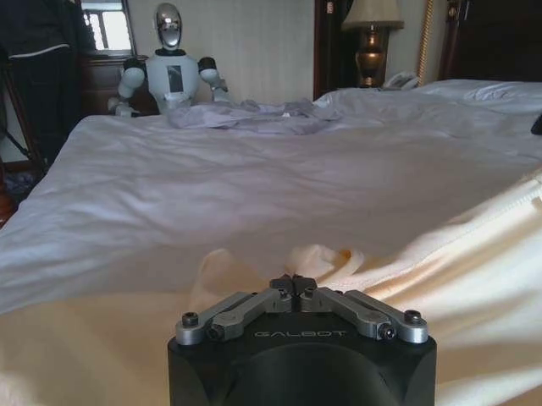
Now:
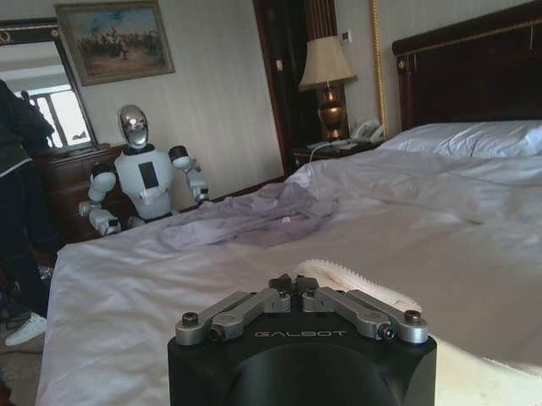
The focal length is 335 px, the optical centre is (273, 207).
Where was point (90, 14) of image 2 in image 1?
out of view
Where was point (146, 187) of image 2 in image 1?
[171, 90]
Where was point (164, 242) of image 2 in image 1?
[173, 122]
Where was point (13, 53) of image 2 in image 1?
out of view
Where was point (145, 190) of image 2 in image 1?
[169, 93]
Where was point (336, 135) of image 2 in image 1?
[369, 83]
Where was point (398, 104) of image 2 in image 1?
[439, 57]
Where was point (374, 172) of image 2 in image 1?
[388, 100]
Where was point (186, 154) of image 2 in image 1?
[215, 67]
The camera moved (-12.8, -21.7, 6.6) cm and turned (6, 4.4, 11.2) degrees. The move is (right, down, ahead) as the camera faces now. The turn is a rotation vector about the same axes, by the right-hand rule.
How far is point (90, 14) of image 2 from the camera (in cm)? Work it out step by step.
Same point in image 1: out of view, so can't triangulate
Estimated depth ≈ 271.2 cm
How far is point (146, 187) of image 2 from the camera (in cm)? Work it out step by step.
Same point in image 1: (171, 90)
Lens distortion: small
Without the rotation = (171, 90) rotated by (-6, -4.4, -11.2) degrees = (128, 149)
Disparity in y = 149 - 187 = -38 px
Pixels from centre = 149 - 207 = -58 px
Depth = (focal length · move down - pixels from centre · move ahead) / disparity = (335 · (-21.7) - (-58) · 6.6) / (-38) = (-7269.5 - (-382.8)) / (-38) = -6886.7 / (-38) = 181.2 cm
